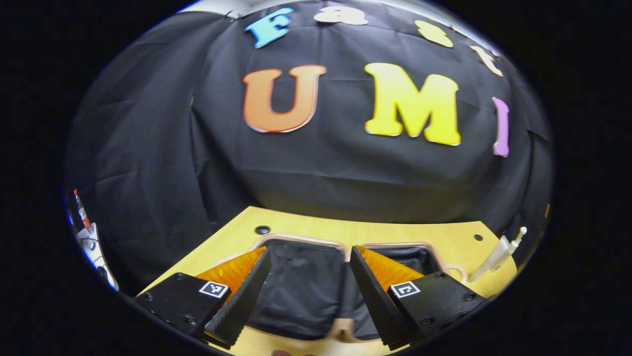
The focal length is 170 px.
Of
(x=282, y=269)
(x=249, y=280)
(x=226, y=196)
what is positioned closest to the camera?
(x=249, y=280)

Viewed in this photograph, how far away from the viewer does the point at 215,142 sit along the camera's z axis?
0.523 m

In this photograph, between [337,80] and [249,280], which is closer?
[249,280]

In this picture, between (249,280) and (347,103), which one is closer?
(249,280)

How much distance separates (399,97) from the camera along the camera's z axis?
37.2cm

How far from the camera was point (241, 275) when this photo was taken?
0.083m

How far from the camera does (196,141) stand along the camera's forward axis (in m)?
0.523

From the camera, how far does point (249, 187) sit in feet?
1.827

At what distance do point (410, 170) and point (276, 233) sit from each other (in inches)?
16.52

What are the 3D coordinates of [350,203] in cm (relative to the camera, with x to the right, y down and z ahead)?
(11.0, 9.2, 50.3)

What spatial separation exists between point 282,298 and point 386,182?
16.93 inches

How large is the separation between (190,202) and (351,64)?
32.96 inches

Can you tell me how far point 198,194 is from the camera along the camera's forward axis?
57.5 cm

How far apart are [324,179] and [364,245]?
0.250 m

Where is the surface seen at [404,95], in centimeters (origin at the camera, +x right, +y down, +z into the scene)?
(25.7, -27.2, 36.7)

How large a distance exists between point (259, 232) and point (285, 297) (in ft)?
0.815

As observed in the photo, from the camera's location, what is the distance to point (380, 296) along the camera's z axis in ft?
0.200

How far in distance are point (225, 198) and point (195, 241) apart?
0.993ft

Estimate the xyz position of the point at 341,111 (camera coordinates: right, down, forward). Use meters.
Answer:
(0.072, -0.213, 0.421)

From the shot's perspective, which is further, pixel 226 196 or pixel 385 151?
pixel 226 196

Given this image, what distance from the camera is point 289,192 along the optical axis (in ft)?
1.734

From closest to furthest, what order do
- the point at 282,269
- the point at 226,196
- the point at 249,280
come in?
the point at 249,280, the point at 282,269, the point at 226,196

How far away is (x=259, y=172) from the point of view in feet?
1.723
